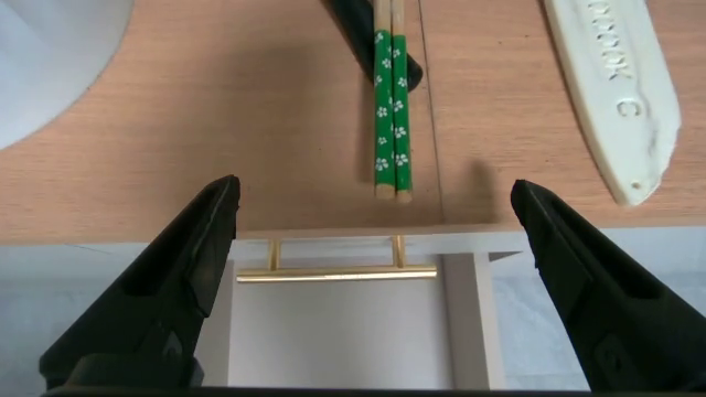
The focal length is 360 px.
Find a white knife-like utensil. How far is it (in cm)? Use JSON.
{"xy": [612, 94], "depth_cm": 17.0}
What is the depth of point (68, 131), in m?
0.170
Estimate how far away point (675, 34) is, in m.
0.196
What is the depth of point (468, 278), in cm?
46.1
